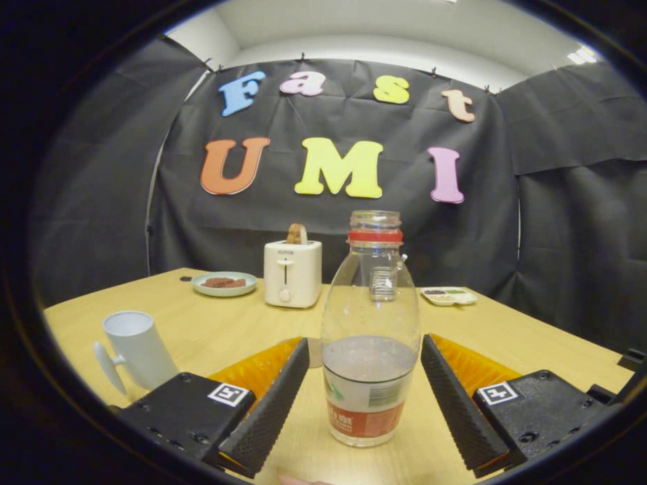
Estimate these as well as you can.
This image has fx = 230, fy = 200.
1. Who's farther from the camera here, the spot at pixel (527, 196) or the spot at pixel (392, 93)? Use a full sentence.
Of the spot at pixel (527, 196) and the spot at pixel (392, 93), the more distant from the viewpoint is the spot at pixel (392, 93).
2. The spot at pixel (296, 150) is it farther from camera than the spot at pixel (254, 377)?
Yes.
3. What is the direct line distance between the spot at pixel (175, 184) and the spot at pixel (254, 377), in m? Use a full sentence.
distance from the spot at pixel (175, 184) to the spot at pixel (254, 377) is roughly 1.148 metres
4. What's the range from the camera to the spot at pixel (495, 265), in m? Use a full sentence.
The estimated depth of the spot at pixel (495, 265) from the camera is 0.827 metres.
